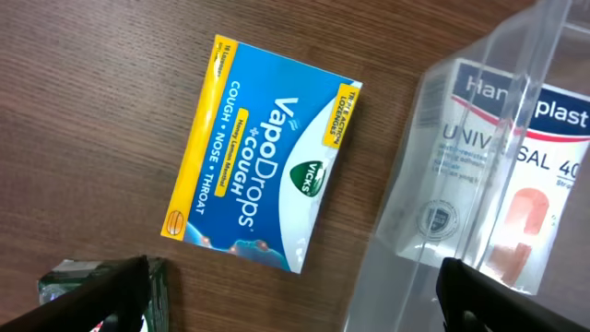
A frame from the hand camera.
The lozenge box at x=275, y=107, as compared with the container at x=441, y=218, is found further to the left in the image.
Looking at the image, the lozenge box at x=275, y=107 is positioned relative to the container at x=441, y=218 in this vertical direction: up.
